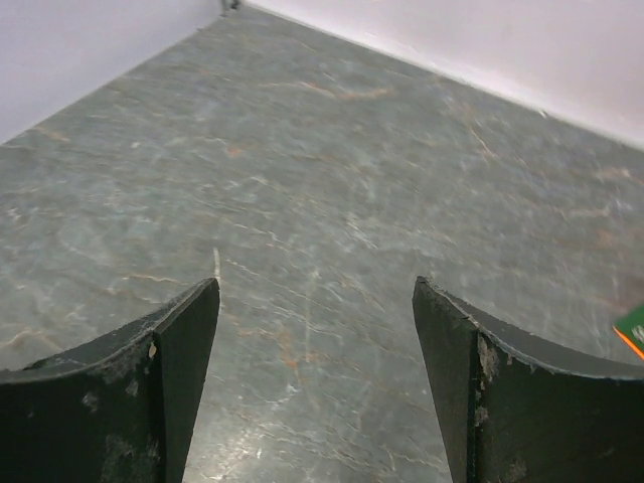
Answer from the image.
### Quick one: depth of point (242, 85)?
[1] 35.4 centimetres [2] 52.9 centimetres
[2]

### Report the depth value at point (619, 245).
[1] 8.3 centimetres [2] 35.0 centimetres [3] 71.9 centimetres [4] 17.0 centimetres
[2]

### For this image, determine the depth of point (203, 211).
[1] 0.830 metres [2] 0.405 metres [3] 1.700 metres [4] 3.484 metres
[2]

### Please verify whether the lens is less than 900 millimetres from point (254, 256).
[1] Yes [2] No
[1]

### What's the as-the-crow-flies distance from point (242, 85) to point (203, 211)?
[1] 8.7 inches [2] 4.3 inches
[1]

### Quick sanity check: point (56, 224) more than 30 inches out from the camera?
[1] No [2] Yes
[1]

